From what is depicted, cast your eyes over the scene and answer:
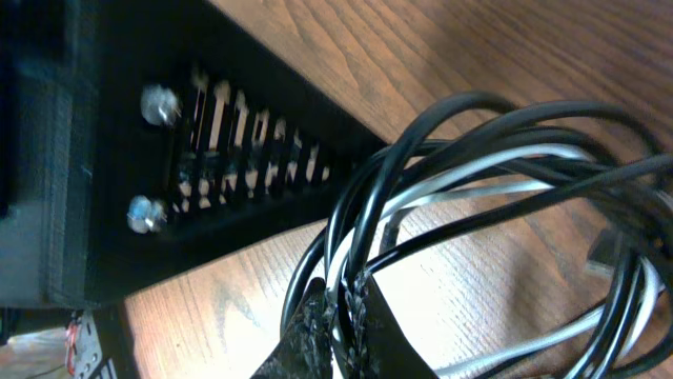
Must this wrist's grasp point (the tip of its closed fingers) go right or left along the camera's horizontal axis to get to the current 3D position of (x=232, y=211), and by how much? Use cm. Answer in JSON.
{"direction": "left", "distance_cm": 2.2}

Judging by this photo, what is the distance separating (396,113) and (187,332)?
287 mm

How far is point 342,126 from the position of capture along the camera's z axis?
0.283 ft

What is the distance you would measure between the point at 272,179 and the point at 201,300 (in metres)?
0.293

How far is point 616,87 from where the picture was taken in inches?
6.82

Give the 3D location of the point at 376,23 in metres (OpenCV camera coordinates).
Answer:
(0.033, -0.125, 0.259)

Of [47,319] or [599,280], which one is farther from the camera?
[47,319]

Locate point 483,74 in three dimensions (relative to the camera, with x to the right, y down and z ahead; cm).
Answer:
(9.3, -7.0, 21.1)

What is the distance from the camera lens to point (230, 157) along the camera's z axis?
0.240ft

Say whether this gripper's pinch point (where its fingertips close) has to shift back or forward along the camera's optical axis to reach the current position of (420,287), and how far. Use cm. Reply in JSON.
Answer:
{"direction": "forward", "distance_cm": 12.0}

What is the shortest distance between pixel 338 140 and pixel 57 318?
465mm

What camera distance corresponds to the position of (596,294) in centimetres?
16.7

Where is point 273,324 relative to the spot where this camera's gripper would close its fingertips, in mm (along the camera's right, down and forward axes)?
(-48, 76, 181)

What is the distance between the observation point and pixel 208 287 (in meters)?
0.325

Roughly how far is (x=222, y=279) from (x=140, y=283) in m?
0.268

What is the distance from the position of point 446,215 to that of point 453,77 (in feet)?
0.294

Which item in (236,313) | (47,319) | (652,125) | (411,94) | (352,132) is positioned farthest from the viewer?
(47,319)

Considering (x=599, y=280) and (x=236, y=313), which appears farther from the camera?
(x=236, y=313)

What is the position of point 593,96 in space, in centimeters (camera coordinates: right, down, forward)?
(13.7, -4.8, 17.8)

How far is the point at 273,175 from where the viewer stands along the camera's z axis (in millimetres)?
82

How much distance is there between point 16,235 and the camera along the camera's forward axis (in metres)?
0.055

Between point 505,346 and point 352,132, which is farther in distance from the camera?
point 505,346

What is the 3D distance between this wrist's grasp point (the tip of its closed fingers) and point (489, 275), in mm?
135

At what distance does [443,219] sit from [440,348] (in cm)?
7.8

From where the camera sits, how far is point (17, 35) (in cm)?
4.7

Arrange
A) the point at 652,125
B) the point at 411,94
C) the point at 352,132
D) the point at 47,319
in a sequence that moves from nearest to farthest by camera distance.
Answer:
the point at 352,132 < the point at 652,125 < the point at 411,94 < the point at 47,319

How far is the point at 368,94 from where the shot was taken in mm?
255
